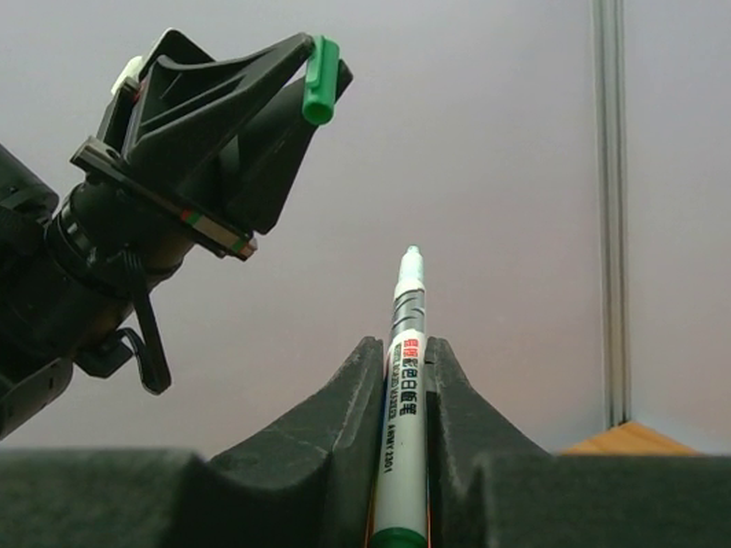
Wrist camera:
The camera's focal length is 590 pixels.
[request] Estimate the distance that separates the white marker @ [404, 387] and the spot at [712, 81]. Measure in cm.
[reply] about 76.5 centimeters
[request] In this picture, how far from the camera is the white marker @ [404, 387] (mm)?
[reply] about 124 millimeters
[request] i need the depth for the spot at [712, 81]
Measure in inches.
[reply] about 27.5 inches
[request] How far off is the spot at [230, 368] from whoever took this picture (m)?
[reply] about 0.697 meters
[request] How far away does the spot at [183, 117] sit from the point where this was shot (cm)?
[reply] about 23.4 centimeters
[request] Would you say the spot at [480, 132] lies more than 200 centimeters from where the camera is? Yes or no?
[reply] no
